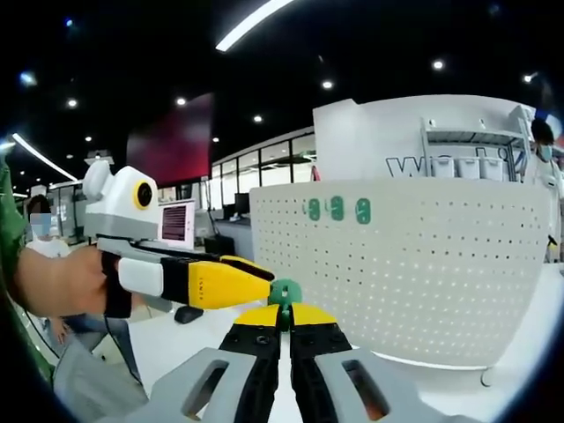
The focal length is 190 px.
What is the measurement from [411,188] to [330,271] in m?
0.226

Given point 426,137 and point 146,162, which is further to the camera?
point 426,137

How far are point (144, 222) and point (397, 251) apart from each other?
0.346 meters

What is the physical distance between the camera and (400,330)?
26.0 centimetres

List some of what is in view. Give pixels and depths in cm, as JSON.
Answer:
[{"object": "green hook assembly", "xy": [285, 292], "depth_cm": 12.7}]

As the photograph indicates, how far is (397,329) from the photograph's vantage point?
0.265 meters

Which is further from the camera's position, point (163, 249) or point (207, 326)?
point (207, 326)

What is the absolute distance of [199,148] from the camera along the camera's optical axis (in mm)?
584

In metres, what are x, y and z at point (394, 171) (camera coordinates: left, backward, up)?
(-1.527, -2.224, 0.654)

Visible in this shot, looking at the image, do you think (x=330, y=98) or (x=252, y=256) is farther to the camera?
(x=330, y=98)

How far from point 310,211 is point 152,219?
0.295 meters

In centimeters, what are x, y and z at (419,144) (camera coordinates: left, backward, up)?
(-182.6, -190.9, 99.8)

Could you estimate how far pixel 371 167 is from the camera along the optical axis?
244.3 cm

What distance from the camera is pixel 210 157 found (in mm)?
585

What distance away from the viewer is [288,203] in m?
0.419

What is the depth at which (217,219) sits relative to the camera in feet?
9.993

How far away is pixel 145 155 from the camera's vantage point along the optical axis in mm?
649

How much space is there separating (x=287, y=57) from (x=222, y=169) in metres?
4.443
